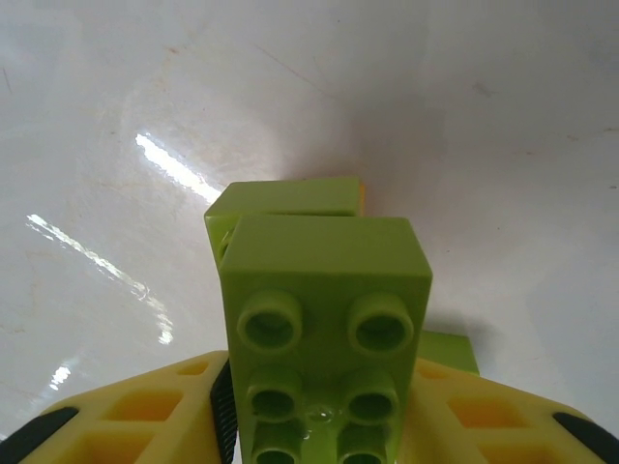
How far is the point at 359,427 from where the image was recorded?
73mm

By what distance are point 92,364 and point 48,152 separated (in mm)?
117

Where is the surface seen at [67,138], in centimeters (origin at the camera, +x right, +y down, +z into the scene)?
(-8.9, -3.5, 14.0)

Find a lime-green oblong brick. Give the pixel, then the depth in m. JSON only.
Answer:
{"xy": [324, 279], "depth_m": 0.061}

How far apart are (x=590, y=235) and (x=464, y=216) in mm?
42

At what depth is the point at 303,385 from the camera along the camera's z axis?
0.070 metres

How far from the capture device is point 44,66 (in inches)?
5.04

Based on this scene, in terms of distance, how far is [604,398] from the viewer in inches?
6.24

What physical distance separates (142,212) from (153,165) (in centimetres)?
2.1

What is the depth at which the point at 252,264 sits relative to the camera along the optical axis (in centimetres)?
6.2

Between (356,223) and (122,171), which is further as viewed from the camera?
(122,171)

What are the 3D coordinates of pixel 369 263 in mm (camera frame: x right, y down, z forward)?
(10, 5, 62)

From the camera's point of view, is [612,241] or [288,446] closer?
[288,446]

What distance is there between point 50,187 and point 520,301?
189 mm

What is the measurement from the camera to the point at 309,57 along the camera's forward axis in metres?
0.115

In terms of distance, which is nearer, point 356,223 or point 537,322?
point 356,223

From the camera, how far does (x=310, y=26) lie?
0.111 m

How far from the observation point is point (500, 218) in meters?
0.129
